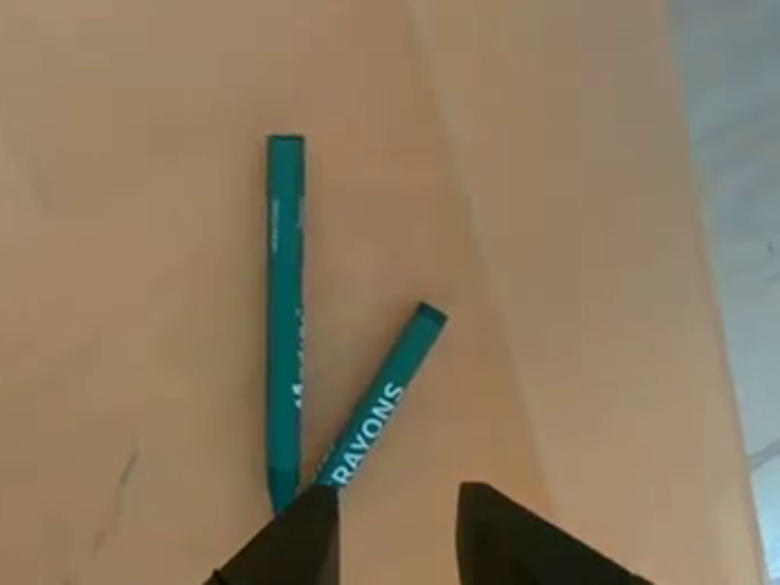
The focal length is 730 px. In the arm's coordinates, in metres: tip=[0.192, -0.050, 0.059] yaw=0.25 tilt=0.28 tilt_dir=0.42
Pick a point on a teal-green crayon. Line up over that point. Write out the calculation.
Teal-green crayon: pixel (380, 400)
Going straight down, the gripper lands at: (301, 396)
Offset right in the image ≈ 0.019 m
Offset up in the image ≈ -0.003 m
Image right, in the arm's axes = (cos(yaw), sin(yaw)) = (cos(0.25), sin(0.25)) = (0.969, 0.247)
Image up, in the arm's axes = (-sin(yaw), cos(yaw)) = (-0.247, 0.969)
Move = offset right × image right + offset up × image up = 0.019 × (0.969, 0.247) + (-0.003) × (-0.247, 0.969) = (0.019, 0.002) m
Target = tip + move = (0.192, -0.050) + (0.019, 0.002) = (0.211, -0.048) m
Length of the move = √(0.019² + 0.002²) = 0.019 m
Lined up before the move (within 0.02 m)? 0.019 < 0.02, so yes
